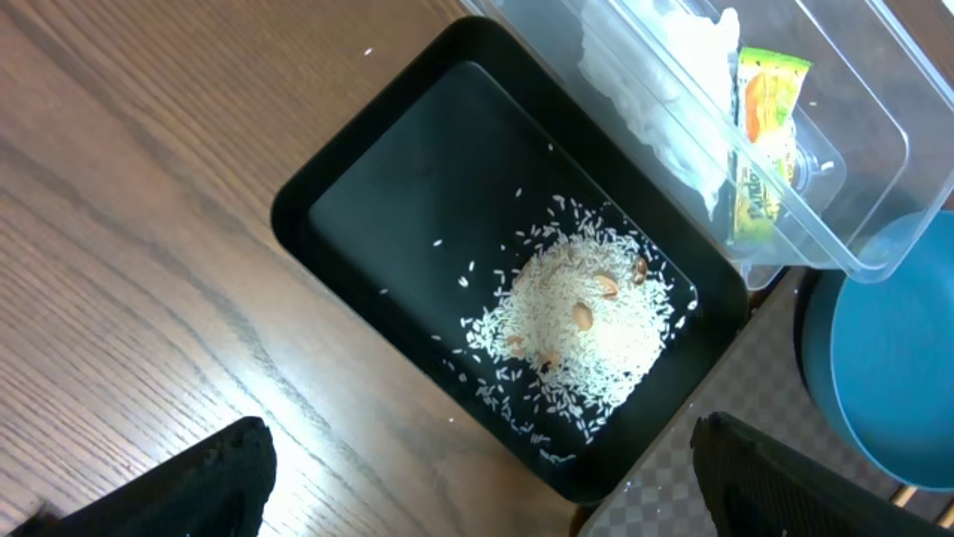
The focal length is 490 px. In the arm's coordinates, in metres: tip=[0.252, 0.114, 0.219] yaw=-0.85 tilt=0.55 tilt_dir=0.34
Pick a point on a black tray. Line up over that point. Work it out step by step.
Black tray: pixel (471, 133)
Where the gripper would land: (401, 337)
Gap right in the picture ~ 0.046 m
Gap up in the picture ~ 0.138 m
Picture right, in the arm's axes = (cos(yaw), sin(yaw)) = (cos(-0.85), sin(-0.85)) = (0.660, -0.751)
Picture up, in the arm's axes = (-sin(yaw), cos(yaw)) = (0.751, 0.660)
Move = gap right * picture right + gap up * picture up = 0.046 * (0.660, -0.751) + 0.138 * (0.751, 0.660) = (0.134, 0.057) m
New position = tip + move = (0.252, 0.114) + (0.134, 0.057) = (0.386, 0.171) m
Length of the move = sqrt(0.134**2 + 0.057**2) = 0.146 m
Lined up to begin with (within 0.02 m)? 0.146 >= 0.02, so no
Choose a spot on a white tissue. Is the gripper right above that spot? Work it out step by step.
White tissue: pixel (628, 73)
Where the gripper would land: (401, 337)
Gap right in the picture ~ 0.134 m
Gap up in the picture ~ 0.168 m
Picture right, in the arm's axes = (cos(yaw), sin(yaw)) = (cos(-0.85), sin(-0.85)) = (0.660, -0.751)
Picture up, in the arm's axes = (-sin(yaw), cos(yaw)) = (0.751, 0.660)
Move = gap right * picture right + gap up * picture up = 0.134 * (0.660, -0.751) + 0.168 * (0.751, 0.660) = (0.215, 0.010) m
New position = tip + move = (0.252, 0.114) + (0.215, 0.010) = (0.467, 0.124) m
Length of the move = sqrt(0.215**2 + 0.010**2) = 0.215 m
Lined up (within 0.02 m)? 0.215 >= 0.02, so no
